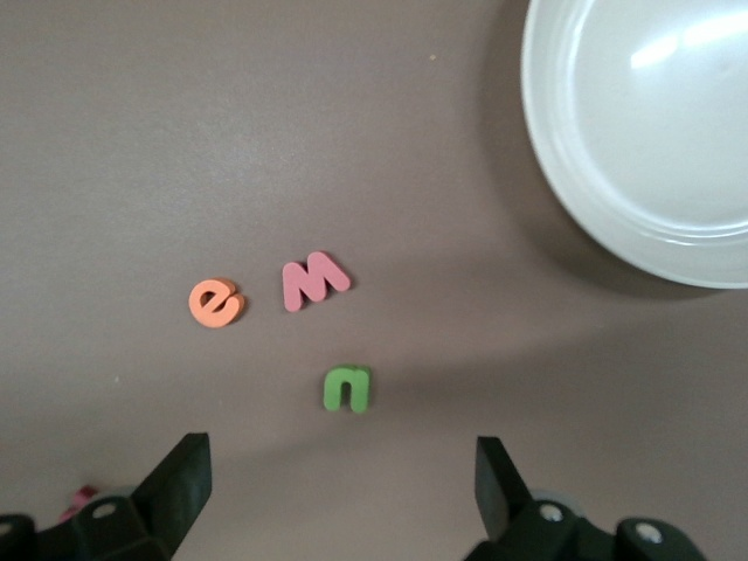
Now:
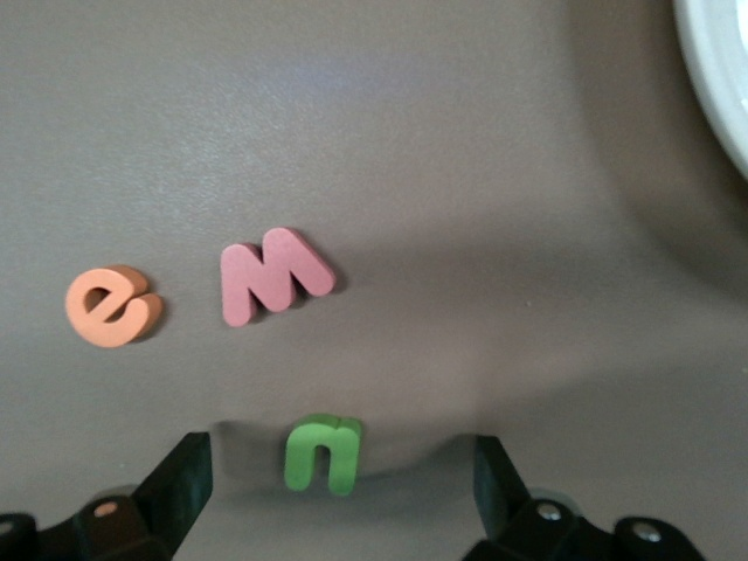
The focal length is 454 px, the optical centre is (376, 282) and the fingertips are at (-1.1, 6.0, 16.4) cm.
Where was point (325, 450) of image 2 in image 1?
[348, 385]
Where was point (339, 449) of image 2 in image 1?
[356, 384]
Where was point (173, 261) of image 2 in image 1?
[251, 273]
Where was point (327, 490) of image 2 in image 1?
[350, 411]
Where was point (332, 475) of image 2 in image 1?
[353, 400]
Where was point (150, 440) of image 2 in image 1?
[238, 385]
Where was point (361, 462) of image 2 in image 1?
[371, 391]
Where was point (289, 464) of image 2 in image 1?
[326, 394]
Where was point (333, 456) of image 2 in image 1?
[353, 388]
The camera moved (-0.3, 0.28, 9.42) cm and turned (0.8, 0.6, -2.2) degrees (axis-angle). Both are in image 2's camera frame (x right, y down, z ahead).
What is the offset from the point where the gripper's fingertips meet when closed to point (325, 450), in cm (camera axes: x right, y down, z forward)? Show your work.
Same point in image 1: (348, 385)
Lens distortion: small
With the camera's turn undone = (348, 385) rotated by (-0.8, -0.6, 2.2) degrees = (339, 391)
Parallax in y = 391 - 450 = -59 px
Pixels from centre = 391 - 282 = 109 px
Depth = (focal length * move down - pixels from centre * move ahead) / parallax = (454 * 0.28 - 109 * 9.42) / (-59) = (127.12 - 1026.78) / (-59) = -899.66 / (-59) = 15.2 cm
Right of the camera = (x - centre x) * depth / focal length = (325 - 376) * 15.2 / 454 = -1.7 cm
Down from the camera = (y - centre y) * depth / focal length = (450 - 282) * 15.2 / 454 = 5.6 cm
Offset = (right, down, depth) - fingertips = (-1.7, 5.6, 15.2) - (-1.1, 6.0, 16.4) = (-0.6, -0.4, -1.2) cm
Would the fingertips close on that exact spot? yes
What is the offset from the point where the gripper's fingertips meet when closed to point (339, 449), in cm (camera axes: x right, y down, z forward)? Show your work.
Same point in image 1: (356, 384)
Lens distortion: small
With the camera's turn undone = (356, 384) rotated by (-0.8, -0.6, 2.2) degrees = (347, 390)
Parallax in y = 390 - 449 = -59 px
Pixels from centre = 390 - 282 = 108 px
Depth = (focal length * move down - pixels from centre * move ahead) / parallax = (454 * 0.28 - 108 * 9.42) / (-59) = (127.12 - 1017.36) / (-59) = -890.24 / (-59) = 15.1 cm
Right of the camera = (x - centre x) * depth / focal length = (339 - 376) * 15.1 / 454 = -1.2 cm
Down from the camera = (y - centre y) * depth / focal length = (449 - 282) * 15.1 / 454 = 5.6 cm
Offset = (right, down, depth) - fingertips = (-1.2, 5.6, 15.1) - (-1.1, 6.0, 16.4) = (-0.1, -0.4, -1.3) cm
Would the fingertips close on that exact spot? yes
